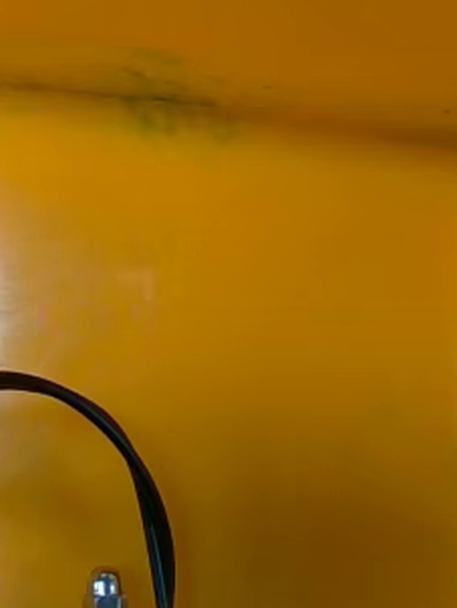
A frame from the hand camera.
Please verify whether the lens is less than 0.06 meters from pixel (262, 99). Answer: no
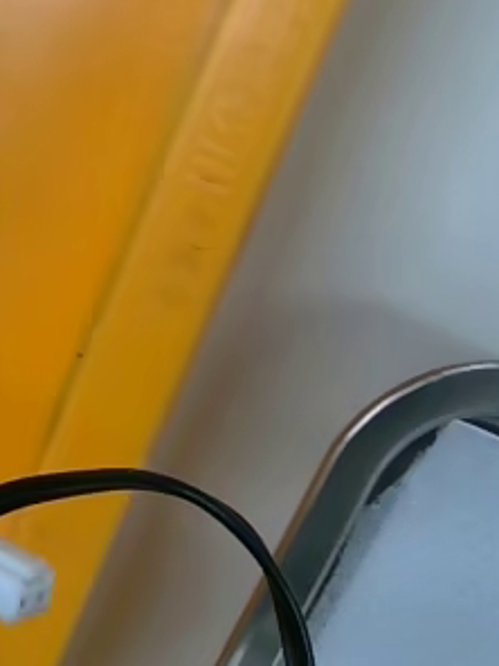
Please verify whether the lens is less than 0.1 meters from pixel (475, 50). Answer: no
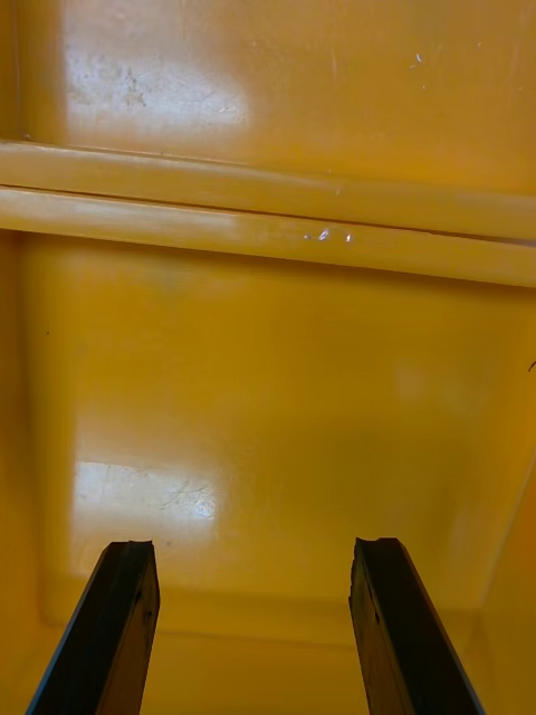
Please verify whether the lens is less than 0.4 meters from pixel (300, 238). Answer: yes
